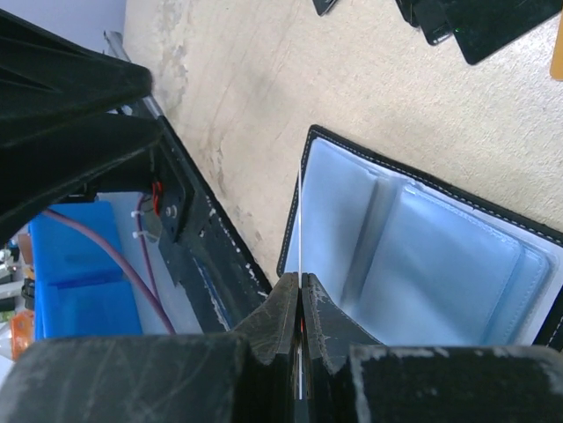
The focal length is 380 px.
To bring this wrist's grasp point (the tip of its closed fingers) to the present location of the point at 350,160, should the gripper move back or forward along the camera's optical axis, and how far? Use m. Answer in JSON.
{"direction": "forward", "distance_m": 0.042}

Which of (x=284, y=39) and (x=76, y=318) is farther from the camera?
(x=76, y=318)

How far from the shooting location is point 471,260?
0.458ft

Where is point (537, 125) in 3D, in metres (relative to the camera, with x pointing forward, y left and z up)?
(0.127, -0.090, 0.030)

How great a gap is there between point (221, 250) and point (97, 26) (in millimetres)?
470

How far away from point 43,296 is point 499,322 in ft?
1.79

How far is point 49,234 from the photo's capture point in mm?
556

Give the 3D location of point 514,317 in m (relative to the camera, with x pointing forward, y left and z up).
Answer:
(0.129, -0.082, -0.037)

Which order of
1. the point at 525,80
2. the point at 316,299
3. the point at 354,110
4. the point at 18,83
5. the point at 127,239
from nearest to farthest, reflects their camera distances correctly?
the point at 316,299
the point at 525,80
the point at 18,83
the point at 354,110
the point at 127,239

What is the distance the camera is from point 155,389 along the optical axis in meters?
0.03

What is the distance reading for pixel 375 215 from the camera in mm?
178

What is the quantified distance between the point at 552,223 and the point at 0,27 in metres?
0.22

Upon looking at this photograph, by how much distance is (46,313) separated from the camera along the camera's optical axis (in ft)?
1.66

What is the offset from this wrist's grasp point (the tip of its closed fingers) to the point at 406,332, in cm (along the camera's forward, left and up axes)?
(1.9, -4.8, -2.6)

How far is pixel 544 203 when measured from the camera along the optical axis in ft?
0.42

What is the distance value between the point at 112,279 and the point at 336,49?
498mm

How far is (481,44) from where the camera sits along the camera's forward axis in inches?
5.51

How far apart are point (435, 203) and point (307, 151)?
0.09 meters

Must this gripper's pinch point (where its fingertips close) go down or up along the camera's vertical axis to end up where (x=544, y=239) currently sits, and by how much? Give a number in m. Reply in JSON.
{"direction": "up", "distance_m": 0.019}

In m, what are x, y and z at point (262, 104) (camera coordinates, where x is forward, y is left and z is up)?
(0.271, 0.013, 0.075)

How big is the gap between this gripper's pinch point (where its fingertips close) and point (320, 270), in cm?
6.9

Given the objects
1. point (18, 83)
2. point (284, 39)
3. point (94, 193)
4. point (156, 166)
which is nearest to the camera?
point (18, 83)

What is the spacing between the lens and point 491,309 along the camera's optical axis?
0.442 ft

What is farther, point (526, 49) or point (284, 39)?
point (284, 39)

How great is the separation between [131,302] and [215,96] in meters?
0.37

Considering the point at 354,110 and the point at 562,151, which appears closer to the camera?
the point at 562,151

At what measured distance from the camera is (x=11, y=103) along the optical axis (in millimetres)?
152
